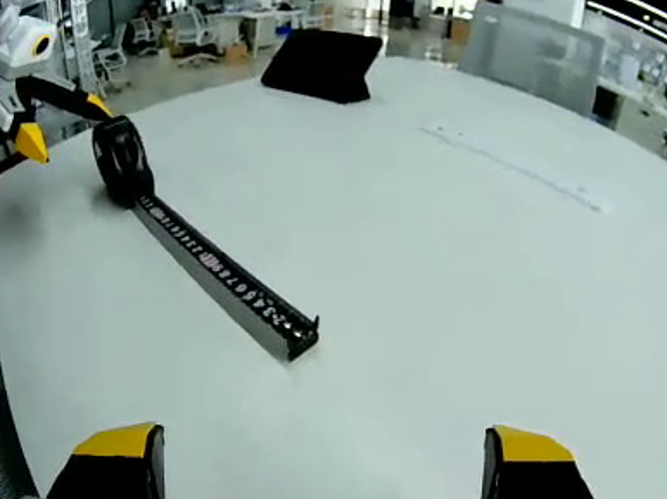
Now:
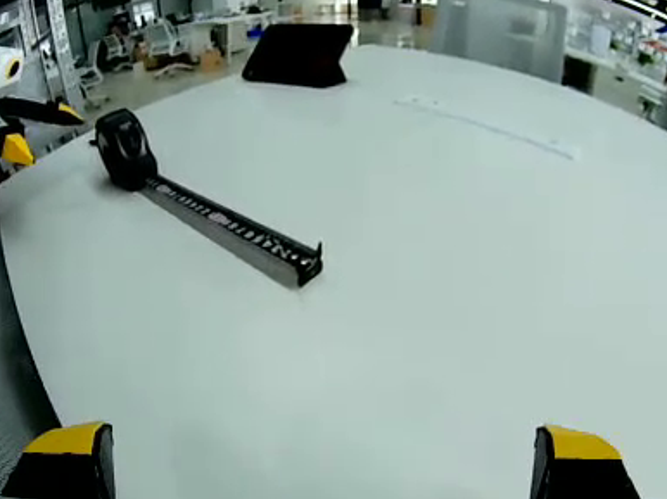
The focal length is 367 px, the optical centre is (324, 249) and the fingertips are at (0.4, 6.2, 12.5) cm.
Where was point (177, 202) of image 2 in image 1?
[169, 233]
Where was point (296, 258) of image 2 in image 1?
[289, 327]
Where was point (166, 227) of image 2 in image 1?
[156, 259]
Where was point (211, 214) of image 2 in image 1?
[202, 255]
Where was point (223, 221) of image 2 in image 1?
[214, 266]
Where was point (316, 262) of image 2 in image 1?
[310, 336]
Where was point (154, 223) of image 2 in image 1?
[144, 252]
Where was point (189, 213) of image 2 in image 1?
[180, 249]
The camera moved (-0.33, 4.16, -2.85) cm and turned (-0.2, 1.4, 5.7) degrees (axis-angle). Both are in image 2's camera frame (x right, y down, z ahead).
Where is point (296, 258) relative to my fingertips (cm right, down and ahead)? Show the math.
In image 1: (289, 327)
Lens distortion: small
Without the rotation = (289, 327) rotated by (0.2, -1.4, -5.7) degrees = (288, 329)
Disparity in y = 329 - 258 = 71 px
Pixels from centre = 329 - 249 = 80 px
Depth = (focal length * move down - pixels from centre * move ahead) / disparity = (367 * 4.16 - 80 * (-2.85)) / 71 = (1526.72 - (-228)) / 71 = 1754.72 / 71 = 24.7 cm
Right of the camera = (x - centre x) * depth / focal length = (296 - 324) * 24.7 / 367 = -1.9 cm
Down from the camera = (y - centre y) * depth / focal length = (258 - 249) * 24.7 / 367 = 0.6 cm
Offset = (right, down, depth) - fingertips = (-1.9, 0.6, 24.7) - (0.4, 6.2, 12.5) = (-2.3, -5.6, 12.2) cm
Between the fingers? no
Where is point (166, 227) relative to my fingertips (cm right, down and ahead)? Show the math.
In image 1: (156, 259)
Lens distortion: too large to triangulate
Estimated depth: about 30.5 cm
Right of the camera: about -14.0 cm
Down from the camera: about -2.0 cm
Offset = (right, down, depth) - fingertips = (-14.0, -2.0, 30.5) - (0.4, 6.2, 12.5) = (-14.4, -8.2, 18.0) cm
Between the fingers? no
